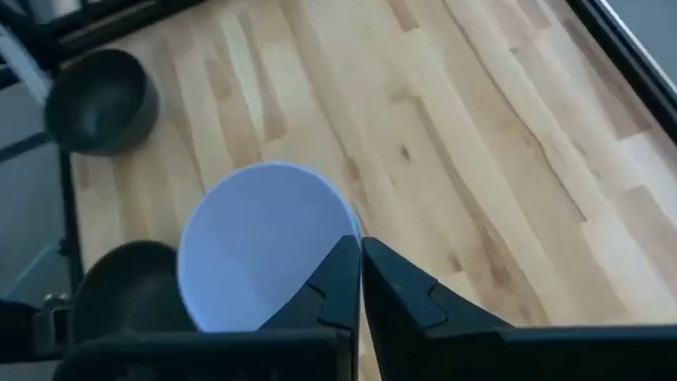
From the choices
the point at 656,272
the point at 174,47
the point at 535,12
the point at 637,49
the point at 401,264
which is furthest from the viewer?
the point at 174,47

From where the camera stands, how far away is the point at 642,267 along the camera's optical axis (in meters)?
0.389

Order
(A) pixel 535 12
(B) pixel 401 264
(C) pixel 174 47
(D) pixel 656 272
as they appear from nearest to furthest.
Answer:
(B) pixel 401 264
(D) pixel 656 272
(A) pixel 535 12
(C) pixel 174 47

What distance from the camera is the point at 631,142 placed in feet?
1.404

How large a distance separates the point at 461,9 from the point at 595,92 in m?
0.207

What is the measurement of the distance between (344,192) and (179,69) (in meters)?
0.326

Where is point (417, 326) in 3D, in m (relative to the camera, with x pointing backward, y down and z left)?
(-0.062, 0.023, -0.013)

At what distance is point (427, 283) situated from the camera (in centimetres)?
7.6

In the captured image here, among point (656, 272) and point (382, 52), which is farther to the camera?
point (382, 52)

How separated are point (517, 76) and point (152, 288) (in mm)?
525

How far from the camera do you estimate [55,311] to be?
41.9 cm

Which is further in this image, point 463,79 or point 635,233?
point 463,79

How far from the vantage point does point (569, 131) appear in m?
0.443

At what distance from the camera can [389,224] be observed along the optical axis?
44.2cm

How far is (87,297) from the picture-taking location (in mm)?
399

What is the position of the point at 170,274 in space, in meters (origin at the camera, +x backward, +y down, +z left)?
(-0.424, 0.098, 0.196)

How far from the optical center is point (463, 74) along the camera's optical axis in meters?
0.485

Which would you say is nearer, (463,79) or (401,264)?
(401,264)

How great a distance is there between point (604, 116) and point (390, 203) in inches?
10.95

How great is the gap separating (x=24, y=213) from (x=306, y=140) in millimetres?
1677

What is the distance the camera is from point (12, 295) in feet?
4.632

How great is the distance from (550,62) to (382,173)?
0.261 metres

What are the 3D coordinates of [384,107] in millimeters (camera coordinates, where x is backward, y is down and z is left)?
(-489, -110, -61)
